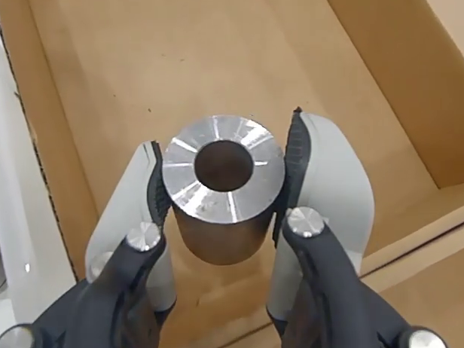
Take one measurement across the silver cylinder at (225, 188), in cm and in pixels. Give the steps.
True size: about 3.5 cm
Opposite edges: (173, 205), (284, 169)
Size in the image = sqrt((284 - 173)^2 + (205 - 169)^2) = 117 px
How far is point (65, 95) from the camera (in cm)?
22.5
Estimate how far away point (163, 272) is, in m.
0.088
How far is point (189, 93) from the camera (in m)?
0.233
